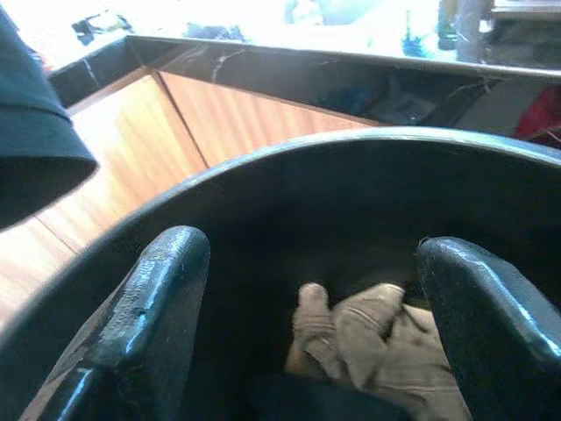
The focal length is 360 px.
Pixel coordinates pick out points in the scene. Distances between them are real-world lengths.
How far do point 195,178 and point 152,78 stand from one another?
97.0cm

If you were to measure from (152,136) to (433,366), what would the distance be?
103.4 cm

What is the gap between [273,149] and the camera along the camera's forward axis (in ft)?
0.585

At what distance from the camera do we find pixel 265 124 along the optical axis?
2.628 feet

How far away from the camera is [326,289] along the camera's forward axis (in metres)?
0.277

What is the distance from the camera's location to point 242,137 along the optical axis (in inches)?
36.38

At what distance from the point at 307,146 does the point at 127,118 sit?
986mm

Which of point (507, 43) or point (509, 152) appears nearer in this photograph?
point (509, 152)

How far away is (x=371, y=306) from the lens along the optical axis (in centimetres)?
26.1

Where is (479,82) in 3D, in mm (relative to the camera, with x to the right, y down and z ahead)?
(190, -123, 345)

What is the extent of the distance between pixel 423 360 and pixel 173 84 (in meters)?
0.950

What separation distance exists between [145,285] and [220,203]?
0.130 metres

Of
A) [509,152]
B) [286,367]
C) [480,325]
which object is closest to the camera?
[480,325]

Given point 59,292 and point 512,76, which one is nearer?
point 59,292

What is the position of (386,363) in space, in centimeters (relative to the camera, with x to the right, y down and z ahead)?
(6.9, 10.3, 23.9)

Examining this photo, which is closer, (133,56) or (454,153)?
(454,153)

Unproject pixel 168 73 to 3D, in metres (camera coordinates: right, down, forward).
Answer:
(-0.303, -0.359, 0.942)

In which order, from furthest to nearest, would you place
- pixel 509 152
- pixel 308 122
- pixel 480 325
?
pixel 308 122
pixel 509 152
pixel 480 325

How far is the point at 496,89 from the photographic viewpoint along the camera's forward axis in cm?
33.5

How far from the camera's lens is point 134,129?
3.413 ft

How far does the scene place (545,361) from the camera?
0.056 metres

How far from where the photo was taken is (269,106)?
734mm

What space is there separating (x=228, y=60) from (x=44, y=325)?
655 mm
